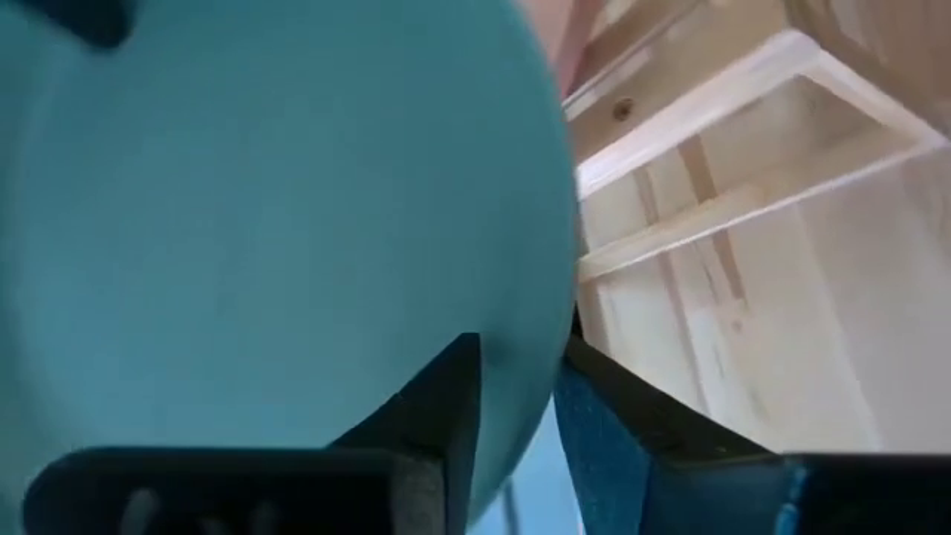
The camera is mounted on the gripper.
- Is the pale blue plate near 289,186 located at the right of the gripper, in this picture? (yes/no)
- No.
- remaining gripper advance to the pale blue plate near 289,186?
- 36 millimetres.
